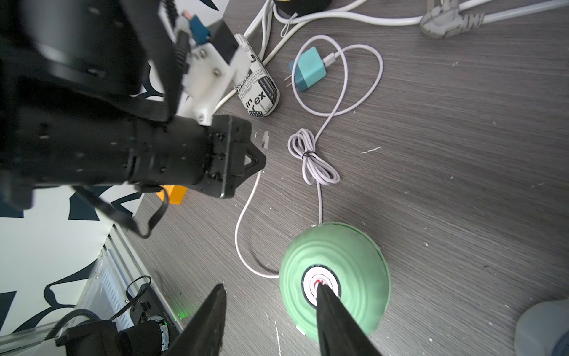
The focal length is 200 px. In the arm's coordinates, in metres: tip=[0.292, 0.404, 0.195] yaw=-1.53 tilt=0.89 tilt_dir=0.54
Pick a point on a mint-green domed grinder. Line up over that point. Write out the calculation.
Mint-green domed grinder: at (353, 255)
Where the gripper would land: (318, 276)
Error right in the image ≈ 0.026 m
Error up in the image ≈ 0.014 m
Image right, in the arm's axes = (cos(yaw), sin(yaw)) = (cos(-1.53), sin(-1.53)) = (0.041, -0.999)
Image up, in the arm's axes = (-sin(yaw), cos(yaw)) = (0.999, 0.041)
Move = error right · image right + error up · image up = 0.026 · (0.041, -0.999) + 0.014 · (0.999, 0.041) = (0.015, -0.025) m
Target = tip + move = (0.292, 0.404) + (0.015, -0.025) = (0.307, 0.379) m
Length of the move = √(0.015² + (-0.025)²) = 0.029 m
Lined up before the move (within 0.02 m)? 0.029 ≥ 0.02, so no
